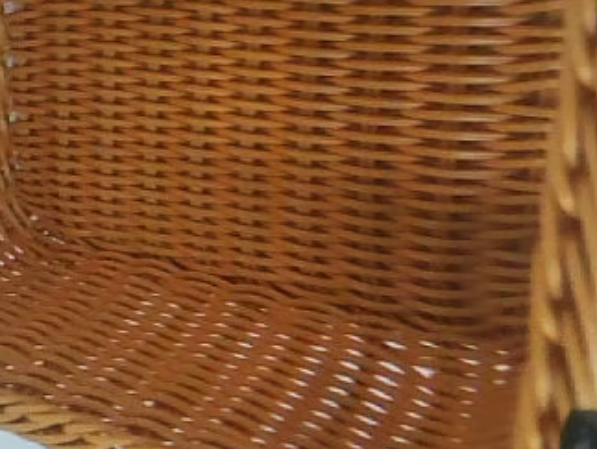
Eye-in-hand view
Is it the surface at [17, 24] or the surface at [485, 274] that's farther from the camera? The surface at [17, 24]
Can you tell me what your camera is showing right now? It's a close view into an empty brown woven basket, with light showing through gaps in the bottom and a small dark object at the lower right edge.
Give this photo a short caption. Inside an empty wicker basket
Check whether the distance from the camera to the surface at [525, 178] exceeds 44 centimeters. No
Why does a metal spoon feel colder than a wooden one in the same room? Metal conducts heat away from your hand faster than wood does.
How distant is the surface at [56, 13] from the basket near [224, 209]? 10.2 centimeters
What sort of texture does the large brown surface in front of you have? A woven, wicker-like texture
From this vantage point, how far off is the basket near [224, 209]? 32.2 centimeters
